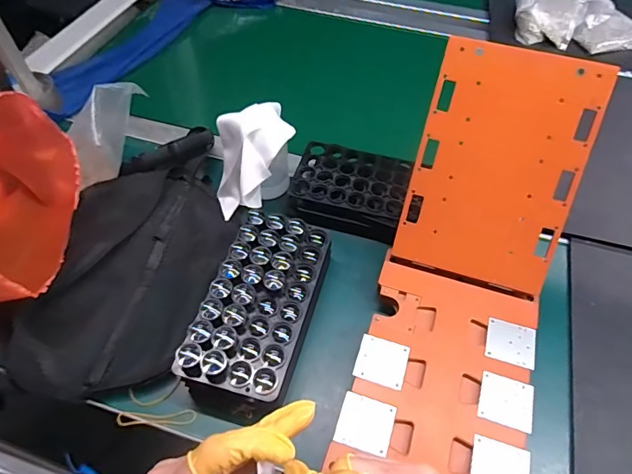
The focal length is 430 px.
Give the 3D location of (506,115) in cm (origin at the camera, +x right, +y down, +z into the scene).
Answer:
(19.1, -12.1, 42.5)

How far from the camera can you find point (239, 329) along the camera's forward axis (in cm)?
41.2

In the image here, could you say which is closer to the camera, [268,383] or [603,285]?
[268,383]

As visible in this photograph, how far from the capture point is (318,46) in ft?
3.194

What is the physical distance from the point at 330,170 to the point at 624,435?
16.29 inches

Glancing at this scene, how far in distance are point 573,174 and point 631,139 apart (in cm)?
32.5

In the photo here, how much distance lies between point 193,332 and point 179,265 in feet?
0.425

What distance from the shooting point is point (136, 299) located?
0.492 m

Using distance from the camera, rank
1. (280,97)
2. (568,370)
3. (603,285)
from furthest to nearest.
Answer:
(280,97), (603,285), (568,370)

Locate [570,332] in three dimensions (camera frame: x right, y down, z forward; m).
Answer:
(0.279, 0.105, 0.462)

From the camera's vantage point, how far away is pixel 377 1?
894 millimetres

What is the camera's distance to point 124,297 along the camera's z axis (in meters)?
0.490

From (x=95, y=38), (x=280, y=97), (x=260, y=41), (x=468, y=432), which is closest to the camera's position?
(x=468, y=432)

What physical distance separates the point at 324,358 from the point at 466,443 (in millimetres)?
156

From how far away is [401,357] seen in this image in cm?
42.4

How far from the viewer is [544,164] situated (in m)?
0.423

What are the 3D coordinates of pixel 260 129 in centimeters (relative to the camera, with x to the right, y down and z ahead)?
(-6.3, -12.4, 50.3)

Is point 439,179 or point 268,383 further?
point 439,179

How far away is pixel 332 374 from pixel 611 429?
0.273 m

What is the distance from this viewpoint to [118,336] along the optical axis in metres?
0.468

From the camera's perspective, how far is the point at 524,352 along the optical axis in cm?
42.2

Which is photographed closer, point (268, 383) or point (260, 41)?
point (268, 383)

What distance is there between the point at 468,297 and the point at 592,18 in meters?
0.687
